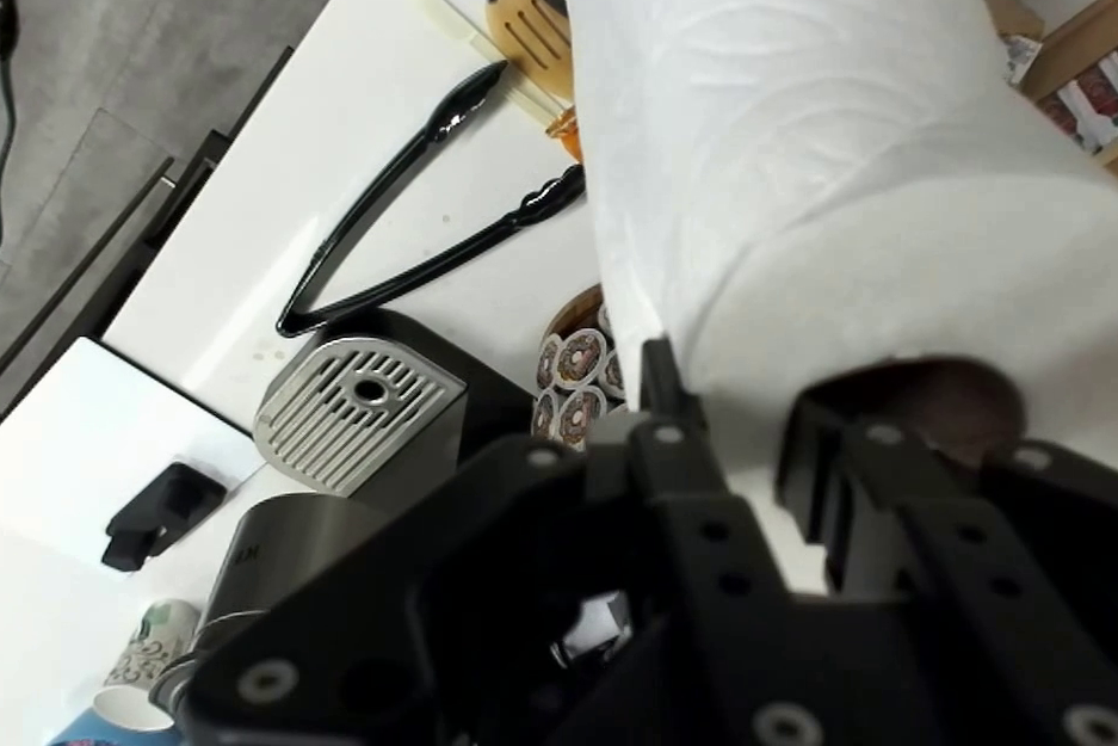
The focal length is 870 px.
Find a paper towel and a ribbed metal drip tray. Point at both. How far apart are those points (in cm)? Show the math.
Paper towel: pixel (857, 219), depth ≈ 13.0 cm
Ribbed metal drip tray: pixel (358, 395), depth ≈ 74.1 cm
Difference in the image plane ≈ 23.1 cm
Depth difference = 74.1 - 13.0 = 61.1 cm
Total distance = sqrt(difference in the image plane^2 + depth difference^2) = sqrt(23.1^2 + 61.1^2) = 65.3 cm
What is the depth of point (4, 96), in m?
1.54
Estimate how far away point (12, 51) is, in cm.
149.5
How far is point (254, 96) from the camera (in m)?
1.53
